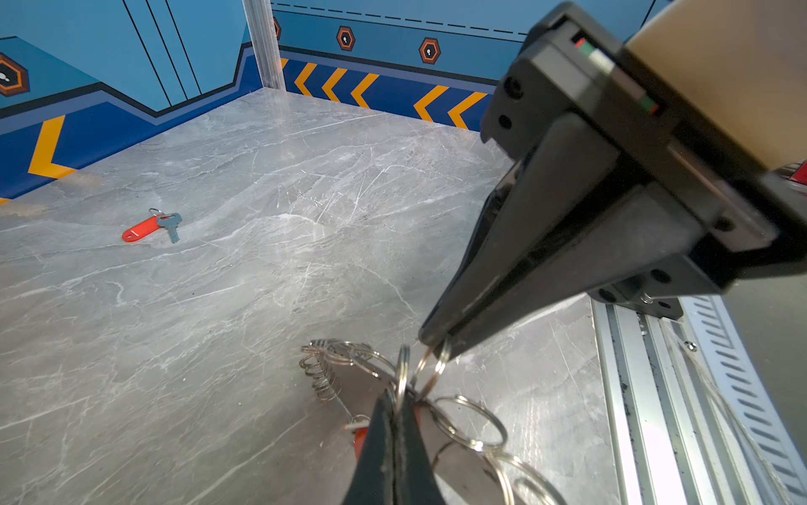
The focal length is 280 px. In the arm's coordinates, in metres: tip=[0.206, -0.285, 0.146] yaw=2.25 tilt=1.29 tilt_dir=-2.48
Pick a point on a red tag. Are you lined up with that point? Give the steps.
Red tag: pixel (147, 227)
Going straight down, the gripper lands at: (381, 493)
Gap right in the picture: about -0.285 m
Gap up in the picture: about 0.235 m
Picture right, in the arm's axes = (cos(yaw), sin(yaw)) = (cos(2.25), sin(2.25)) = (-0.628, 0.778)
Picture up, in the arm's axes = (-sin(yaw), cos(yaw)) = (-0.778, -0.628)
Move = gap right * picture right + gap up * picture up = -0.285 * (-0.628, 0.778) + 0.235 * (-0.778, -0.628) = (-0.004, -0.369) m
New position = tip + move = (0.206, -0.285) + (-0.004, -0.369) = (0.202, -0.654) m
Length of the move = sqrt((-0.004)^2 + (-0.369)^2) = 0.369 m
Lined up (within 0.02 m)? 0.369 >= 0.02, so no
